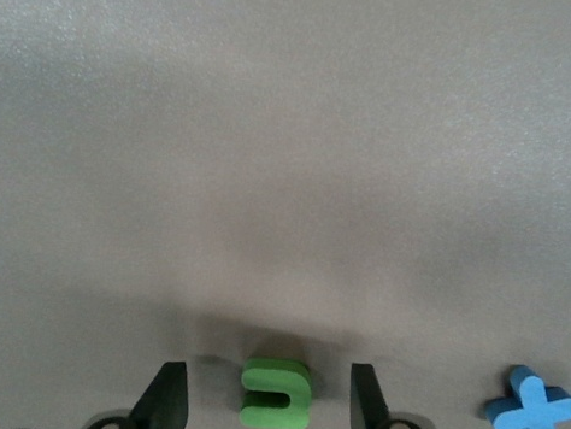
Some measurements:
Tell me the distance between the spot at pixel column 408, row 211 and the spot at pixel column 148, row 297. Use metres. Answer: 0.092 metres
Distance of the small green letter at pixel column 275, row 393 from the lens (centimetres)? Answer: 16.4 centimetres
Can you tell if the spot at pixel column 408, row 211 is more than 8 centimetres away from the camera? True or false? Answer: True
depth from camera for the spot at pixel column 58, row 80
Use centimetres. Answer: 14.6 centimetres
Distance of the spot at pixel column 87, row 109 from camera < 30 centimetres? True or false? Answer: True
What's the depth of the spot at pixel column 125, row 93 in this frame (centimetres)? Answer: 14.6 centimetres
